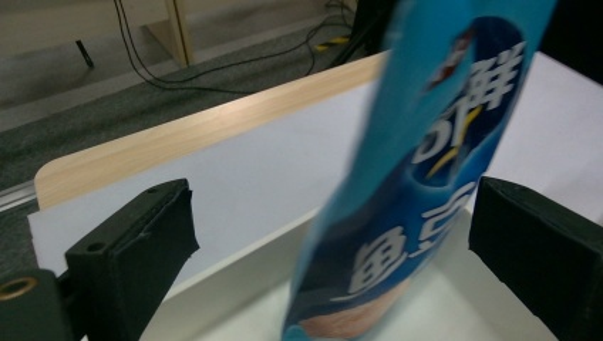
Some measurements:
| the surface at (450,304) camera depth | 27.3 centimeters |
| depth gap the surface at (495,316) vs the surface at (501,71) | 14.1 centimeters |
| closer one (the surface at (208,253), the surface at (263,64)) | The surface at (208,253) |
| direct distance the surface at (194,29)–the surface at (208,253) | 167.2 centimeters |
